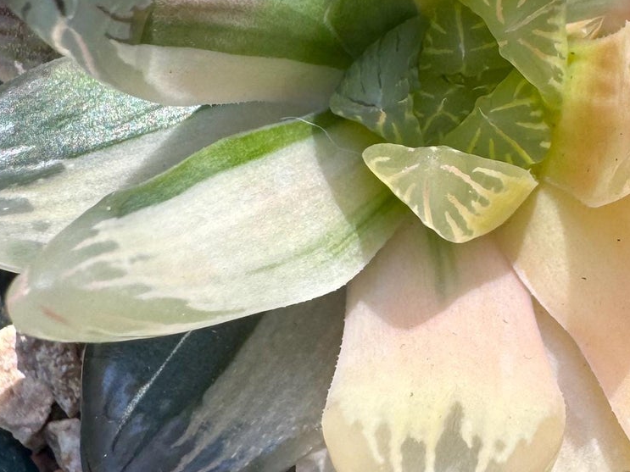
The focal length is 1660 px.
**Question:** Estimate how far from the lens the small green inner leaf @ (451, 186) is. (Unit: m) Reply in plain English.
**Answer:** That's 0.15 metres.

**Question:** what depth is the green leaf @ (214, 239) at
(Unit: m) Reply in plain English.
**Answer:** The depth is 0.14 metres.

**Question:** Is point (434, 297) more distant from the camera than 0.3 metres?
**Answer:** No

